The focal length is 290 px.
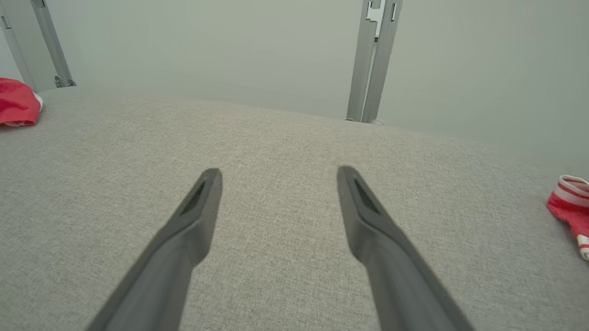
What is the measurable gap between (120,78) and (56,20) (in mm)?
273

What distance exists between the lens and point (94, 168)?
11.88 inches

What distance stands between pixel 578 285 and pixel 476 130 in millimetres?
532

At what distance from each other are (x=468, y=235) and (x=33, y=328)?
1.091ft

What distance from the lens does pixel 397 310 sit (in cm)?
6.6

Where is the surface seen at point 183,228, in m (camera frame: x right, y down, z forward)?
(-0.030, 0.017, 0.077)

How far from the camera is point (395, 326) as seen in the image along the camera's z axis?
0.215 ft

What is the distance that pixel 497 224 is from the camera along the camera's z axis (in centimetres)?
27.1

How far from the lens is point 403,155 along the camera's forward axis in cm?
36.2

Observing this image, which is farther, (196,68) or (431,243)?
(196,68)

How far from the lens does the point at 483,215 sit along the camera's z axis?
28.0 cm

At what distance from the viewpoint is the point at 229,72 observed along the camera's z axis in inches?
30.31

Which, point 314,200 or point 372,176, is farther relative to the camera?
point 372,176

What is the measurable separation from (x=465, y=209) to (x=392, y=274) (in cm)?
25.3

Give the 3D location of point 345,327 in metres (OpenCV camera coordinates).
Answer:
(0.032, 0.103, 0.191)

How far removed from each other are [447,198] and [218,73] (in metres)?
0.667

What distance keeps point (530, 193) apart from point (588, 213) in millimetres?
49

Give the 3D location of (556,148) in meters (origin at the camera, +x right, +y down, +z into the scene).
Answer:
(0.565, -0.036, 0.658)

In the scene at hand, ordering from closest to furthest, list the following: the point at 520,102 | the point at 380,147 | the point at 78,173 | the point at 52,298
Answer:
the point at 52,298, the point at 78,173, the point at 380,147, the point at 520,102

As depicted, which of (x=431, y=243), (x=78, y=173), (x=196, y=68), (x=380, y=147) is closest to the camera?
(x=431, y=243)

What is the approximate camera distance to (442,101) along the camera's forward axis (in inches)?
26.50

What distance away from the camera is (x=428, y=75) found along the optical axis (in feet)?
2.140

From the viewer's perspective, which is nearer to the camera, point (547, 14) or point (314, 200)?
point (314, 200)
